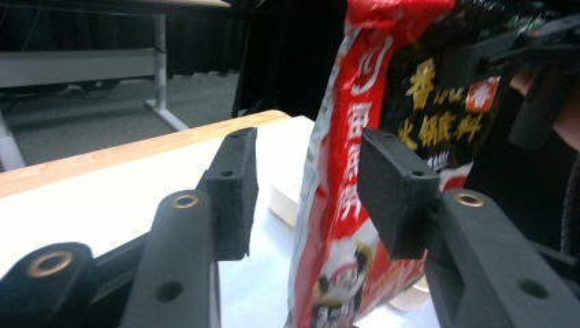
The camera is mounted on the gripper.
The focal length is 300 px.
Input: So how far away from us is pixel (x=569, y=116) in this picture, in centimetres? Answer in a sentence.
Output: Pixel (x=569, y=116) appears at a camera distance of 22.0 cm.
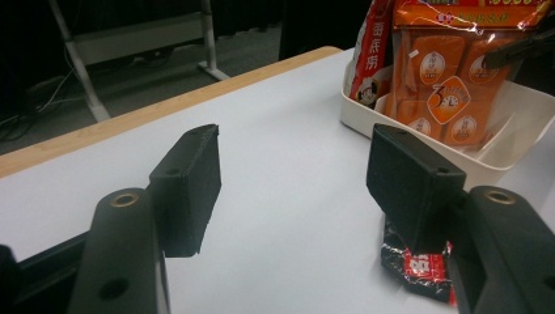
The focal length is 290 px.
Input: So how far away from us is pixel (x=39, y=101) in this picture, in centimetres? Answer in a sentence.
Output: Pixel (x=39, y=101) appears at a camera distance of 161.3 cm.
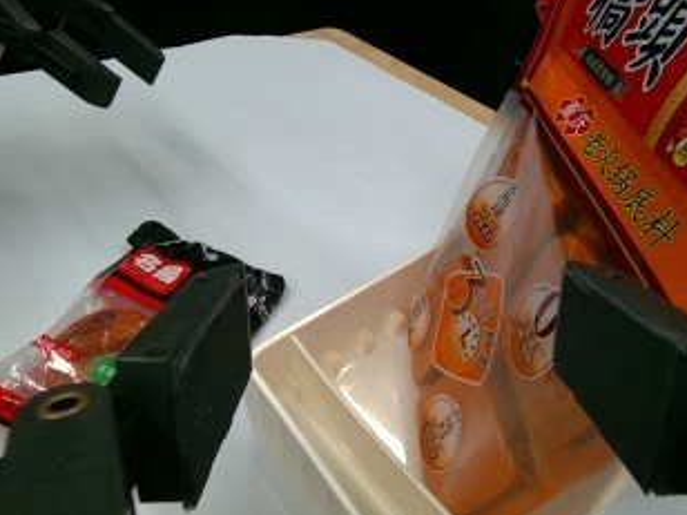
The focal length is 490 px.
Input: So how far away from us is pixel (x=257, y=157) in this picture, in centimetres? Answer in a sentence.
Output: Pixel (x=257, y=157) appears at a camera distance of 44.7 cm.
